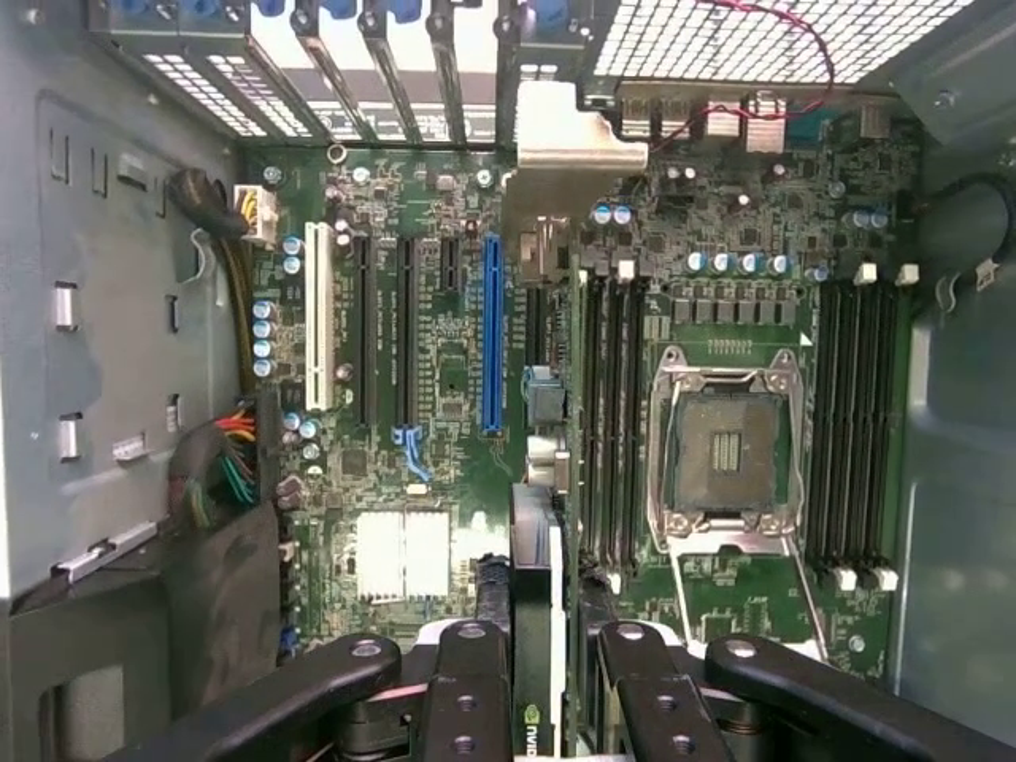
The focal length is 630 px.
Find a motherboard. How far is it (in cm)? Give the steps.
Position in the image: (421, 357)
Edge pixels: (284, 421), (899, 400)
Size in the image = √((899 − 284)² + (421 − 400)²) = 615 px
Real size ≈ 30.2 cm
Depth = focal length × real size ÷ size in the image = 630 × 30.2 ÷ 615 = 30.9 cm
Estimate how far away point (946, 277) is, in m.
0.28
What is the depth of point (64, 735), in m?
0.17
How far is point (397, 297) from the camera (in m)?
0.30
